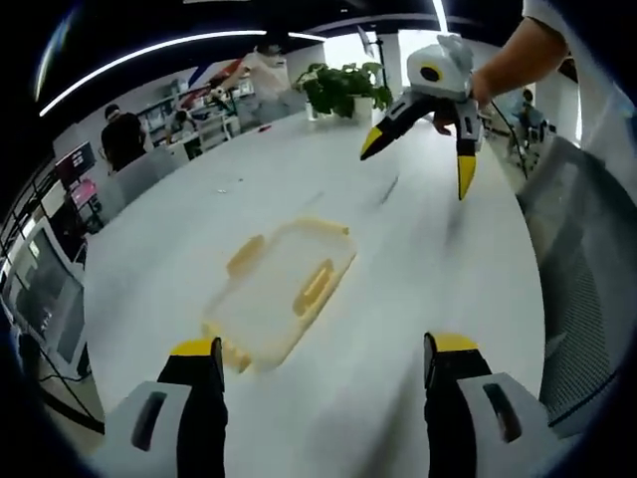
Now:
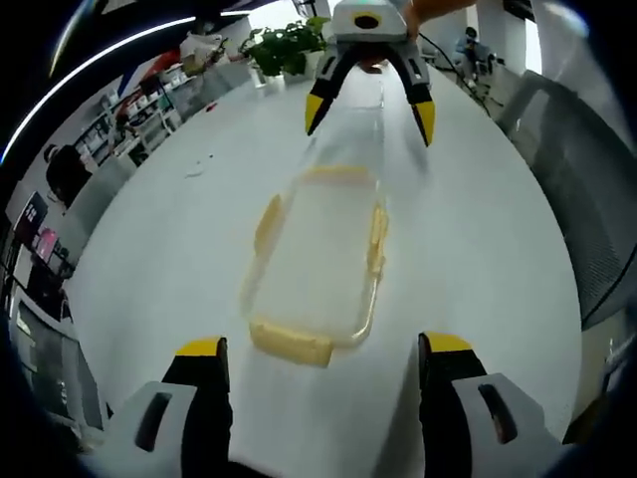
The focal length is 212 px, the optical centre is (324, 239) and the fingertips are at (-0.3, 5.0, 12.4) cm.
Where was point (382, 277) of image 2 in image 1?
[311, 324]
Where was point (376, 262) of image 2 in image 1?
[308, 310]
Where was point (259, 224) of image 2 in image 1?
[234, 256]
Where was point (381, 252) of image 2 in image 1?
[319, 302]
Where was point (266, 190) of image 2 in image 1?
[264, 226]
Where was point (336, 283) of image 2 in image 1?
[274, 317]
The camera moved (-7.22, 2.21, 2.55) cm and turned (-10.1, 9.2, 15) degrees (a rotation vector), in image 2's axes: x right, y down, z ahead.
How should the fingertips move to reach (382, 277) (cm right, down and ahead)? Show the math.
Match in image 1: (311, 324)
Lens distortion: small
Without the rotation = (311, 324) rotated by (10.1, -9.2, -15) degrees = (295, 289)
Shift in x = 295 - 382 = -87 px
Pixels from centre = 295 - 324 = -29 px
Depth = (focal length * move right - pixels from centre * move ahead) / shift = (212 * (-7.22) - (-29) * 2.55) / (-87) = (-1530.64 - (-73.95)) / (-87) = -1456.69 / (-87) = 16.7 cm
Right of the camera ~ 4.8 cm
Down from the camera ~ 3.1 cm
Offset = (right, down, depth) - fingertips = (4.8, 3.1, 16.7) - (-0.3, 5.0, 12.4) = (5.1, -1.9, 4.3) cm
Between the fingers? no
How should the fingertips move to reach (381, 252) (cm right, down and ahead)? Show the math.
Match in image 1: (319, 302)
Lens distortion: small
Without the rotation = (319, 302) rotated by (10.1, -9.2, -15) degrees = (297, 267)
Shift in x = 297 - 381 = -84 px
Pixels from centre = 297 - 324 = -27 px
Depth = (focal length * move right - pixels from centre * move ahead) / shift = (212 * (-7.22) - (-27) * 2.55) / (-84) = (-1530.64 - (-68.85)) / (-84) = -1461.79 / (-84) = 17.4 cm
Right of the camera = (x - centre x) * depth / focal length = (381 - 324) * 17.4 / 212 = 4.7 cm
Down from the camera = (y - centre y) * depth / focal length = (252 - 239) * 17.4 / 212 = 1.1 cm
Offset = (right, down, depth) - fingertips = (4.7, 1.1, 17.4) - (-0.3, 5.0, 12.4) = (5.0, -3.9, 5.0) cm
Between the fingers? no
